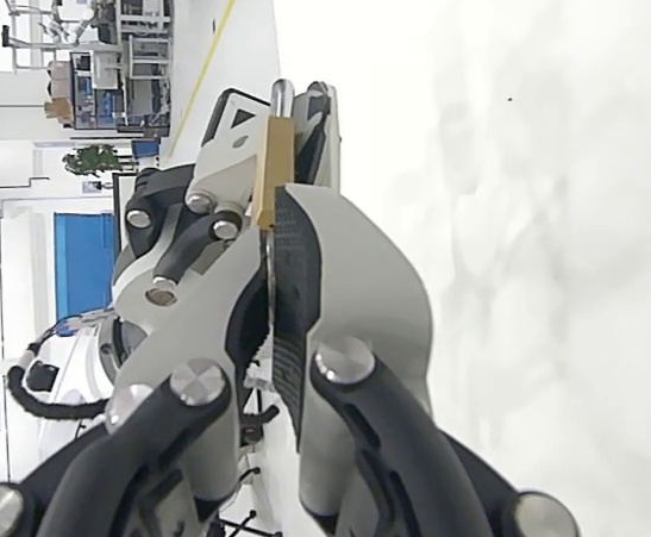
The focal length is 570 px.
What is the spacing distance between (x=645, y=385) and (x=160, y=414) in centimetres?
23.4

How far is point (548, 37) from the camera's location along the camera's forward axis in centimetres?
28.9

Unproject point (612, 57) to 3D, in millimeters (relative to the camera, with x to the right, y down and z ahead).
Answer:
(123, -92, 257)

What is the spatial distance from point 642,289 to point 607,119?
74 mm

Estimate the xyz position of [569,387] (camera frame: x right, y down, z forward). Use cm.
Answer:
(11.8, 5.7, 30.5)

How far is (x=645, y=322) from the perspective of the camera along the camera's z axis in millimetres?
258

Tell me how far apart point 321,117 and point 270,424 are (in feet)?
11.32

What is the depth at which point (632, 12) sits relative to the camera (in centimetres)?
24.3

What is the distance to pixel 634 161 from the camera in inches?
9.98

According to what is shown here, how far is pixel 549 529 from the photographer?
0.09m

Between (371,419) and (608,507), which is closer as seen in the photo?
(371,419)

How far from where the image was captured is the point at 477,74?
0.34 m

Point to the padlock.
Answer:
(274, 160)

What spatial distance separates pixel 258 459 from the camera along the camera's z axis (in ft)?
12.22

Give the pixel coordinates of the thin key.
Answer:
(265, 275)

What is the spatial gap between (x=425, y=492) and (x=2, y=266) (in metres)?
7.46

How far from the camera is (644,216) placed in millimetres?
253

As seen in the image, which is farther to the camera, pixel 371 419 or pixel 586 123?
pixel 586 123
